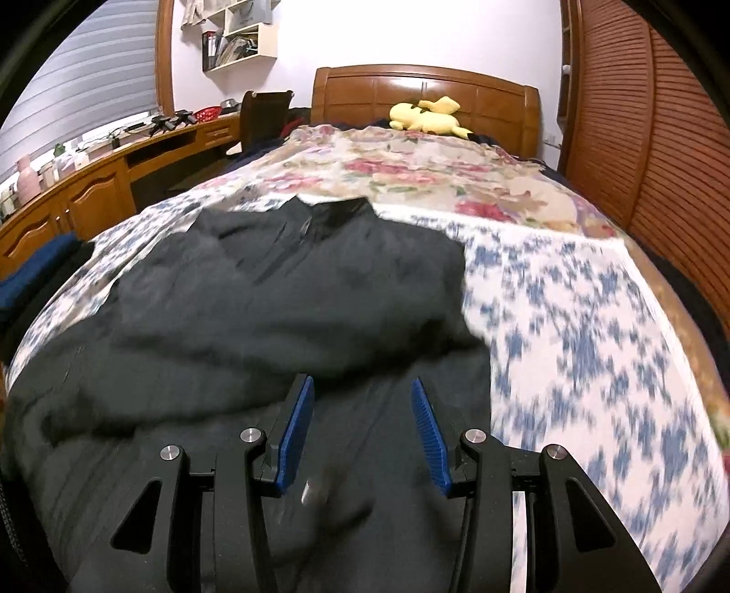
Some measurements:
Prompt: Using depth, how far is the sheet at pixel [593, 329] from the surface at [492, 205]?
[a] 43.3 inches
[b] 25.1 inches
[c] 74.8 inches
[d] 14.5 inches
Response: d

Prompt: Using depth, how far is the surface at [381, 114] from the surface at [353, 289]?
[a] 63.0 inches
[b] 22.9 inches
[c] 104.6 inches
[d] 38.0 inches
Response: a

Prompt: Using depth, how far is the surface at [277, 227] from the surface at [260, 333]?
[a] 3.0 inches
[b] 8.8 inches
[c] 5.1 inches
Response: b

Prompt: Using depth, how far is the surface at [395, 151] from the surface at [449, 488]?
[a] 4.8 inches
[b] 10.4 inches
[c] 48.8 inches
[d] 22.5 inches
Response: c

